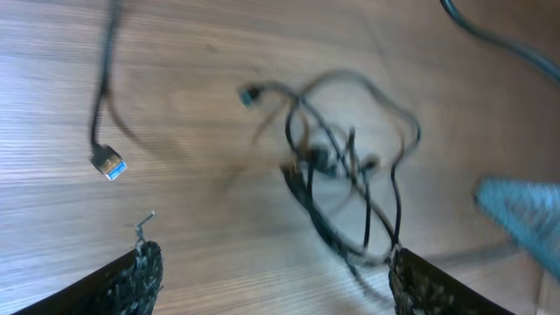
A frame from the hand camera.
<question>Compared to 2 centimetres, is the small plug at x=108, y=162 wider? Reply YES or NO.</question>
<answer>YES</answer>
<question>I want to know how far the small plug at x=108, y=162 is from the camera.</question>
<answer>Somewhere near 25 centimetres.</answer>
